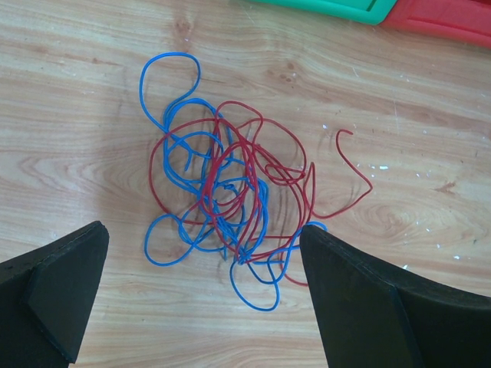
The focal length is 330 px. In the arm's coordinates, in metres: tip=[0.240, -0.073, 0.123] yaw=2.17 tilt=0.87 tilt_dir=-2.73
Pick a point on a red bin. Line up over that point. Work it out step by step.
Red bin: at (481, 22)
Going straight down, the gripper lands at: (174, 206)
Gap right in the picture ≈ 0.237 m
Gap up in the picture ≈ 0.152 m
Picture right, in the arm's axes = (cos(yaw), sin(yaw)) = (cos(2.17), sin(2.17)) = (-0.564, 0.826)
Picture up, in the arm's axes = (-sin(yaw), cos(yaw)) = (-0.826, -0.564)
Move = gap right * picture right + gap up * picture up = 0.237 * (-0.564, 0.826) + 0.152 * (-0.826, -0.564) = (-0.259, 0.110) m
Goal = tip + move = (0.240, -0.073) + (-0.259, 0.110) = (-0.019, 0.037) m
Distance to move = sqrt((-0.259)^2 + 0.110^2) = 0.281 m
Lined up to begin with (within 0.02 m)? 0.281 >= 0.02, so no
